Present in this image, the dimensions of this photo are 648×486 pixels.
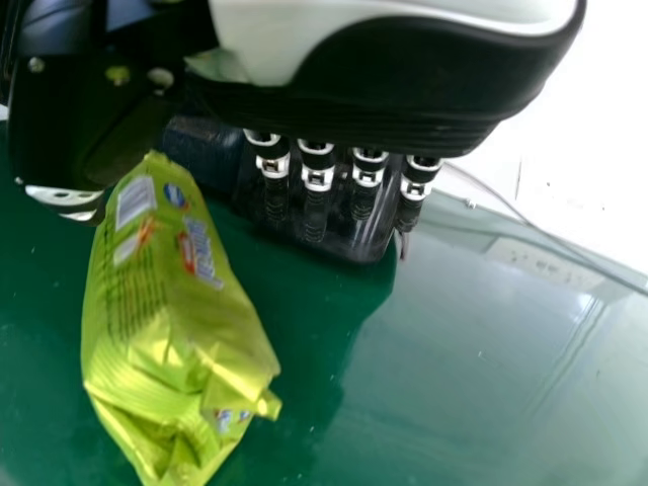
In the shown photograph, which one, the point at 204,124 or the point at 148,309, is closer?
the point at 148,309

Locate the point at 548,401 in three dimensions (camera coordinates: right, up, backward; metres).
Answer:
(0.110, -0.092, -0.184)

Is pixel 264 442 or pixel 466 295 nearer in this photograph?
pixel 264 442

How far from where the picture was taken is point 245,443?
0.368 ft

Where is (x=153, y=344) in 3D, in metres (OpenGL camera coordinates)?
(-0.045, -0.024, -0.077)

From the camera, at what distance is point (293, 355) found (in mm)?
160

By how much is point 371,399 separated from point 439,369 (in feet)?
0.162

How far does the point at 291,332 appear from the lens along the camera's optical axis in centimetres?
17.4

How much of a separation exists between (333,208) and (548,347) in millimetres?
177

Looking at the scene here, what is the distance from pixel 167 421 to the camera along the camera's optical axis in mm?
85

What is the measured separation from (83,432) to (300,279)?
14.3cm

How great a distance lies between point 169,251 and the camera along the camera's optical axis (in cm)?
10.3

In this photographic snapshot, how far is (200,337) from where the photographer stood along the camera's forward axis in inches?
3.07

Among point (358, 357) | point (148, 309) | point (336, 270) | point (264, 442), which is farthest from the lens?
point (336, 270)

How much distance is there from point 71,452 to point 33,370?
3.6 centimetres

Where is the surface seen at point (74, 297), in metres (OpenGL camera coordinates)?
(-0.117, -0.025, -0.134)

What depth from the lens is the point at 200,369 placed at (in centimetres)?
7.7

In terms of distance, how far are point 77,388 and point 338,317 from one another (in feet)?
0.421

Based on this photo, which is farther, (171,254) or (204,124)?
(204,124)

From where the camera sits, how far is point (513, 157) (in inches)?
23.27

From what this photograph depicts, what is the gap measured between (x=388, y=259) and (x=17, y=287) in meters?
0.233

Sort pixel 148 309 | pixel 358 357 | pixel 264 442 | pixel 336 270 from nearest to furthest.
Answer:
pixel 148 309
pixel 264 442
pixel 358 357
pixel 336 270

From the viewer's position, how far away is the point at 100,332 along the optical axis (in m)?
0.083
